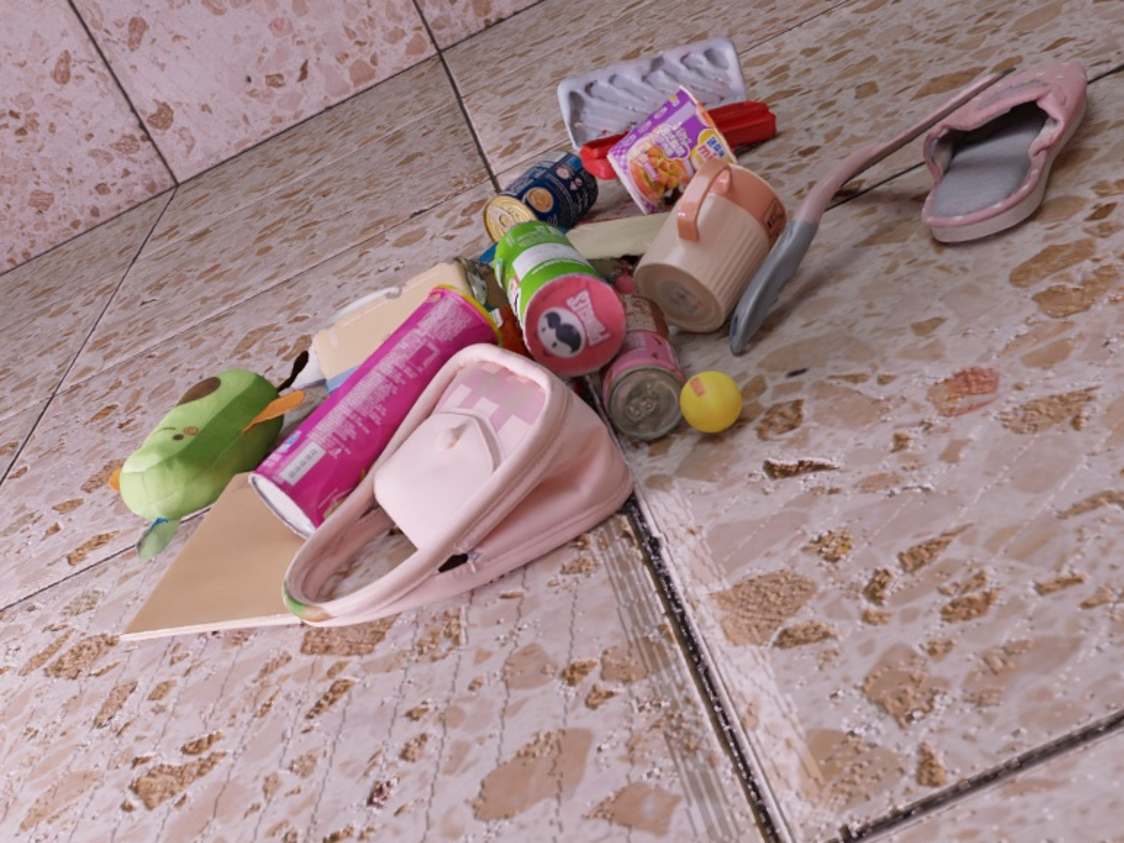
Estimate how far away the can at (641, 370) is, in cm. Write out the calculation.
Edge pixels: (632, 283), (620, 434)
Real size parallel to the image plane ≈ 10.9 cm
Size in pixels = √((632 - 620)² + (434 - 283)²) = 151 px
Focal length ≈ 1340 px
Distance = focal length · real size / size in pixels = 1340 · 10.9 / 151 = 96.7 cm
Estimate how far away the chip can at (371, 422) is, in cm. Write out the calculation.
Edge pixels: (475, 302), (273, 512)
Real size parallel to the image plane ≈ 21.9 cm
Size in pixels = √((475 - 273)² + (512 - 302)²) = 291 px
Distance = focal length · real size / size in pixels = 1340 · 21.9 / 291 = 100.8 cm
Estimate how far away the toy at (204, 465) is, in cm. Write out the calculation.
Edge pixels: (303, 391), (139, 556)
Real size parallel to the image plane ≈ 20.9 cm
Size in pixels = √((303 - 139)² + (556 - 391)²) = 233 px
Distance = focal length · real size / size in pixels = 1340 · 20.9 / 233 = 120.2 cm
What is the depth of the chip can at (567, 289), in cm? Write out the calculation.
Edge pixels: (504, 233), (606, 364)
Real size parallel to the image plane ≈ 12.5 cm
Size in pixels = √((606 - 504)² + (364 - 233)²) = 166 px
Distance = focal length · real size / size in pixels = 1340 · 12.5 / 166 = 100.9 cm
